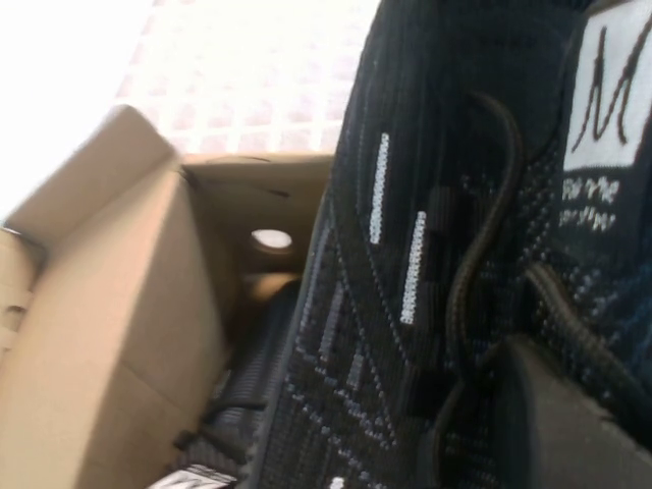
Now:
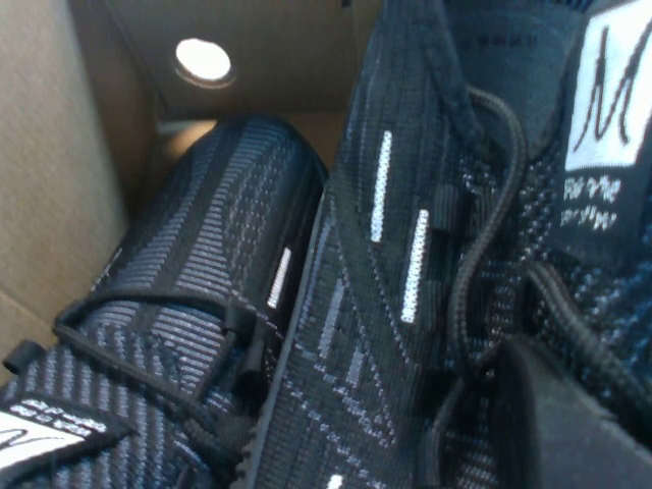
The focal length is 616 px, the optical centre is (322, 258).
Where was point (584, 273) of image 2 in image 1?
moved
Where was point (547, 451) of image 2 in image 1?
on the gripper
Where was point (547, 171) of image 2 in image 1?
moved
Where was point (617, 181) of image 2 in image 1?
moved
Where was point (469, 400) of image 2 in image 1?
moved
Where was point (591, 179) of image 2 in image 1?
moved
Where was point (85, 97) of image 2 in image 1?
[204, 275]
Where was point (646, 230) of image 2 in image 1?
moved
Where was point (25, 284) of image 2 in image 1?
[177, 395]
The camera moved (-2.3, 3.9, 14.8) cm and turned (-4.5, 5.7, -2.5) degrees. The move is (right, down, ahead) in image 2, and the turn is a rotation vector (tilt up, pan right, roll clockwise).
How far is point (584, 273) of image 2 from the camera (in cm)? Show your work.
Same point in image 1: it moved, so can't triangulate
Depth by eye ≈ 10.8 cm
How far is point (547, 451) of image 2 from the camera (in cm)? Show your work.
Same point in image 1: it moves with the camera, so can't triangulate
Depth by eye ≈ 7.6 cm
